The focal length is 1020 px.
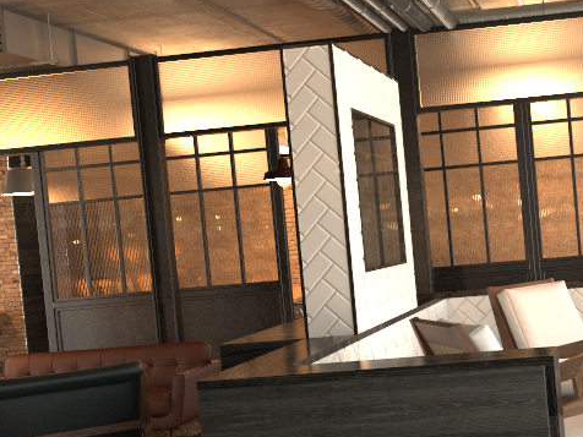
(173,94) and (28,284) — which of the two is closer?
(173,94)

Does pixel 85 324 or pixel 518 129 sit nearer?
pixel 518 129

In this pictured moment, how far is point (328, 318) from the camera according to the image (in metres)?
4.56

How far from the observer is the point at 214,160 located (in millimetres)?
9122

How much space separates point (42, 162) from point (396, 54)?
3601 mm

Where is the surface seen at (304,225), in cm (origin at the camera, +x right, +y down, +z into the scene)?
(7, 3, 459)

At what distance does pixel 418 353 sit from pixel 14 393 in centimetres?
213

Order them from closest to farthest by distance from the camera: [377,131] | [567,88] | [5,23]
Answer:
1. [377,131]
2. [567,88]
3. [5,23]

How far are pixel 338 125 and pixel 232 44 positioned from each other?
17.6ft

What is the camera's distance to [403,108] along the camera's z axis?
7.52 meters

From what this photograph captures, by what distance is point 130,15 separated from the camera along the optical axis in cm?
835

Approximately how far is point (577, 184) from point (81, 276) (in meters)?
4.40

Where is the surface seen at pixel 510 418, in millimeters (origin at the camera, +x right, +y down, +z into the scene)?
(689, 633, 3151)

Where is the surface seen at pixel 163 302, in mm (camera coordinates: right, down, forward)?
(-925, 646, 8110)

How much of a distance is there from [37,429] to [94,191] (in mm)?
4931

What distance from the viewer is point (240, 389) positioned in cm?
343

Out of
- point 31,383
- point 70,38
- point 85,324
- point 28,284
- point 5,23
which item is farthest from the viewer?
point 28,284

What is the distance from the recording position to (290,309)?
8.89m

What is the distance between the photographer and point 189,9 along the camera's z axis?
823 centimetres

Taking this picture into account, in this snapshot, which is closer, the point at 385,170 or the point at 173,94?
the point at 385,170

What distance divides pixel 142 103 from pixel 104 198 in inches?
59.9

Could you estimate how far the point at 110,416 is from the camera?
4792 mm

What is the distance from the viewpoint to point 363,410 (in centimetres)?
330
